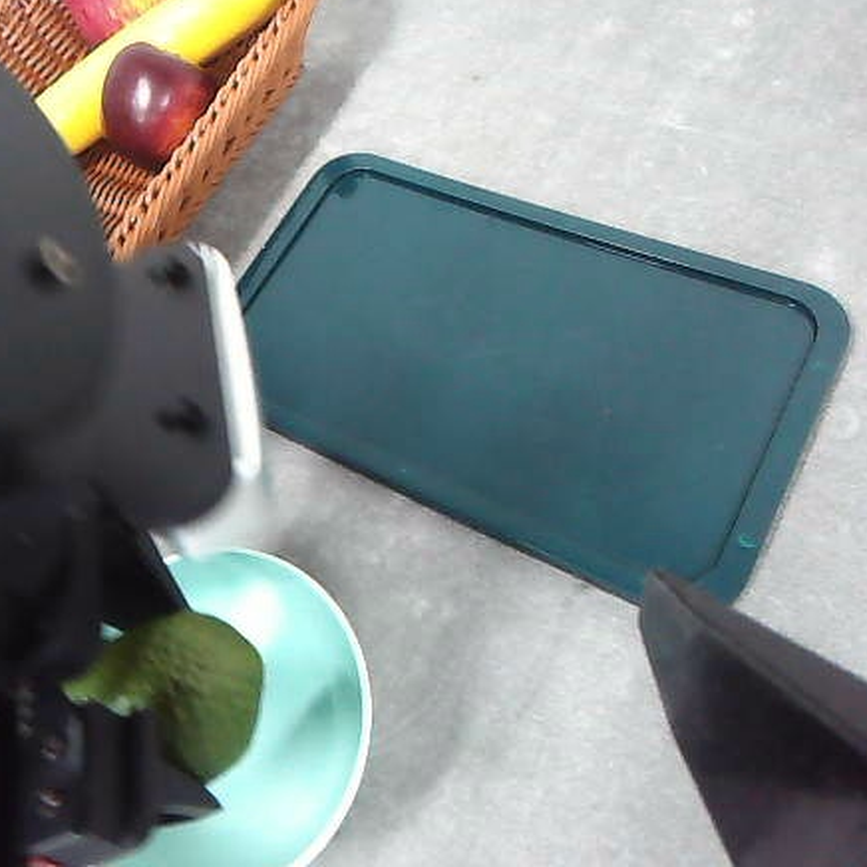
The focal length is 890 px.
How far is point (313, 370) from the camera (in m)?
0.44
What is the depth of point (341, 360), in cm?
43.6
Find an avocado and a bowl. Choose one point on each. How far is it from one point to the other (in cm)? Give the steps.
Avocado: pixel (185, 685), depth ≈ 23.8 cm
Bowl: pixel (325, 710), depth ≈ 34.0 cm
Gap across the image ≈ 5.8 cm
Depth gap = 34.0 − 23.8 = 10.2 cm
Distance = √(gap across the image² + depth gap²) = √(5.8² + 10.2²) = 11.7 cm
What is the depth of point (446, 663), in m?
0.36
